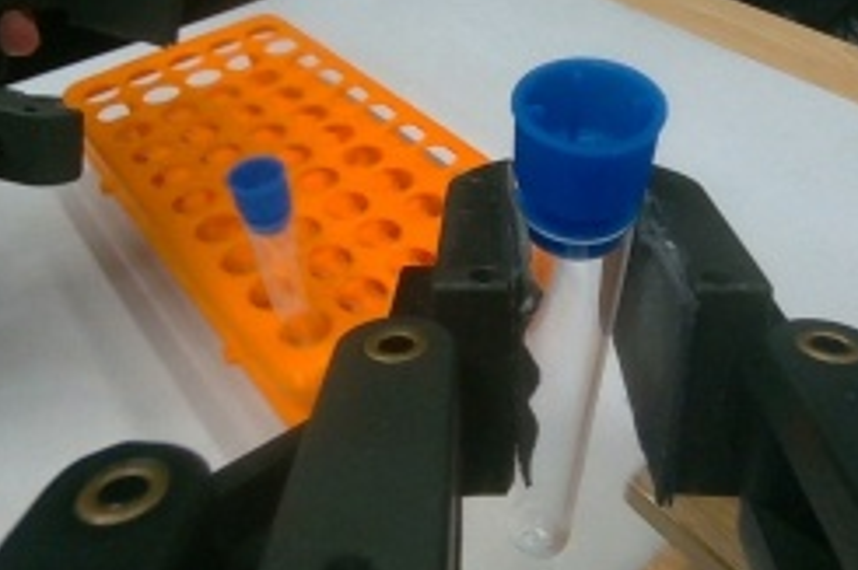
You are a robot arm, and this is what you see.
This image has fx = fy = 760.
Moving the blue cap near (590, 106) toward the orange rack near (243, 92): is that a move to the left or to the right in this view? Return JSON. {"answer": "left"}
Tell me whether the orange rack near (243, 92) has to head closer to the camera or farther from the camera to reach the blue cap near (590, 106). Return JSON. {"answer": "closer"}
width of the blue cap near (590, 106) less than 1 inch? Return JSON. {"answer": true}
